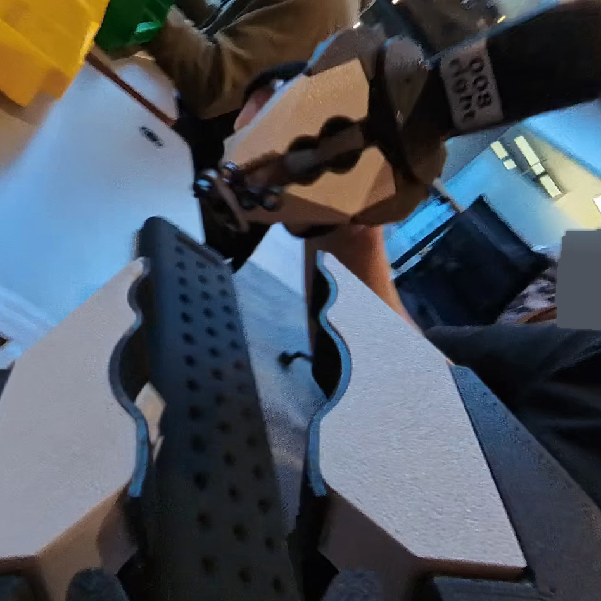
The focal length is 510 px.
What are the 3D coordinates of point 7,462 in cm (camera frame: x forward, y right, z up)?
(7.0, -4.4, -2.4)

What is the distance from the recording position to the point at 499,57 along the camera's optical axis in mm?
255

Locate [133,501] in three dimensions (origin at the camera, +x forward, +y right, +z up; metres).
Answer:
(0.068, -0.024, -0.028)

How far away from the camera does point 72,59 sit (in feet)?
1.268

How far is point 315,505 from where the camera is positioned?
7.4cm

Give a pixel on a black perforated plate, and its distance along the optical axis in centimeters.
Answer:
(215, 422), 30.4 centimeters

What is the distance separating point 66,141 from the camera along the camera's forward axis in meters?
0.430

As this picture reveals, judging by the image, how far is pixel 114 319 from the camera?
0.102 meters

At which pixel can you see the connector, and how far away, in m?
(234, 188), 0.177 m

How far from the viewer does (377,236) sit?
36.2 centimetres

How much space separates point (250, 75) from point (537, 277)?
3.478 ft

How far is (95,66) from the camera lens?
66.0 cm

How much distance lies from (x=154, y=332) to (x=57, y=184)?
15.5cm

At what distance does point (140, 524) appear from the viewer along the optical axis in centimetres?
7.1
